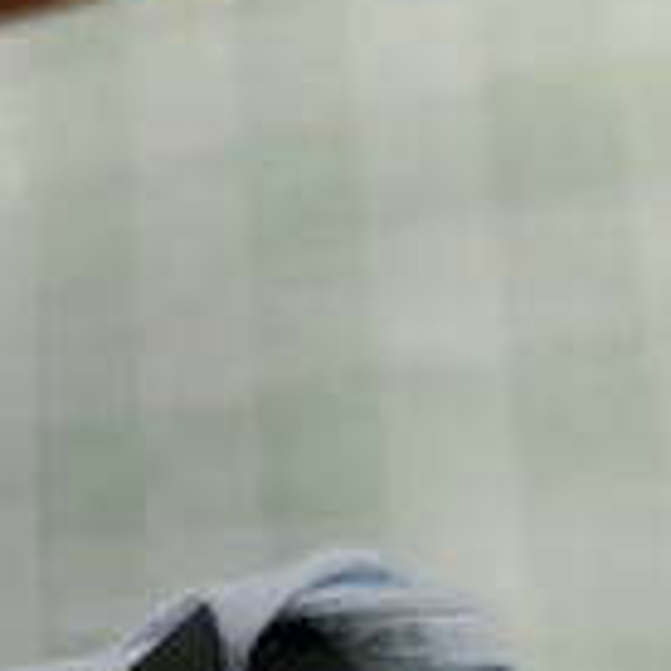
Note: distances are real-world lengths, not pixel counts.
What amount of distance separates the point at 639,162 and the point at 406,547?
13.7cm

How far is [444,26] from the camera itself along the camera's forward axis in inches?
15.09

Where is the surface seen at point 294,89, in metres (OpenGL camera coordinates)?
(-0.015, 0.084, -0.391)

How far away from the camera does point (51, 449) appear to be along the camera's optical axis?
1.224 feet

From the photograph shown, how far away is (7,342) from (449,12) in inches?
7.44

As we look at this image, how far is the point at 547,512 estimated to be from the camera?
0.330 meters

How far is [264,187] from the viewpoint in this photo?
0.384 m

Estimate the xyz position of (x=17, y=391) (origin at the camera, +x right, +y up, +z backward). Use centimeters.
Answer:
(-11.2, -1.9, -38.3)

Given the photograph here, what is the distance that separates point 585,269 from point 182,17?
6.75 inches

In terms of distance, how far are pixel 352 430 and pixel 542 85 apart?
0.126 metres

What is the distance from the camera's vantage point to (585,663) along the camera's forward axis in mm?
314

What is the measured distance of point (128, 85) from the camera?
407mm

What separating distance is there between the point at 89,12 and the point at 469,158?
15.5 cm

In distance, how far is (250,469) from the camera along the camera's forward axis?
355 millimetres

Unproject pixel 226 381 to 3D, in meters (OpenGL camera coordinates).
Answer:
(-0.036, -0.015, -0.366)

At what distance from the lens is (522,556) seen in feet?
1.074

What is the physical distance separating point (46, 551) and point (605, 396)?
0.608 feet

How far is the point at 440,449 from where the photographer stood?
13.51 inches
